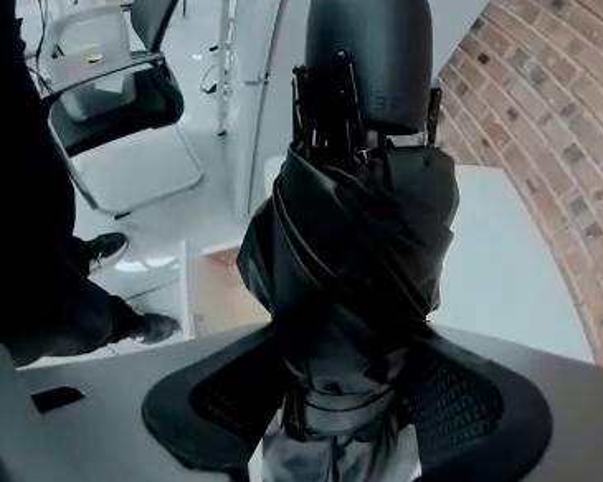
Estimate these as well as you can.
depth to the spot at pixel (380, 106): 7.6 centimetres
the spot at pixel (123, 207) distance to camera: 94.2 centimetres
depth of the spot at pixel (149, 213): 96.9 centimetres
closer one (the spot at pixel (443, 387), the spot at pixel (562, 113)): the spot at pixel (443, 387)
the spot at pixel (131, 71) depth: 47.3 centimetres
the spot at pixel (565, 73) depth value: 26.6 centimetres
the spot at pixel (149, 213) / the spot at pixel (562, 113) distance: 134.9 centimetres
